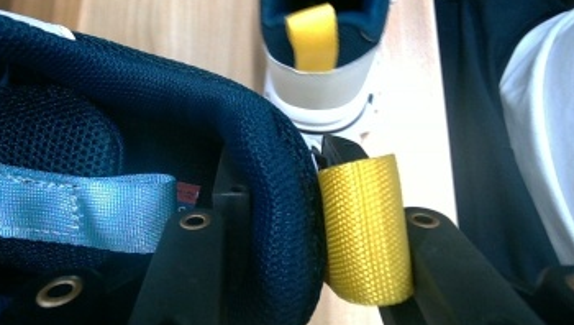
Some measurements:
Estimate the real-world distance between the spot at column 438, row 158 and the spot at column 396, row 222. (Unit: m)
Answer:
about 0.196 metres
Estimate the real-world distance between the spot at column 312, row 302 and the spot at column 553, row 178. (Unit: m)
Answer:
about 0.248 metres
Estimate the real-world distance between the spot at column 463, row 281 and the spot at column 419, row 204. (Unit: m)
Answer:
about 0.193 metres
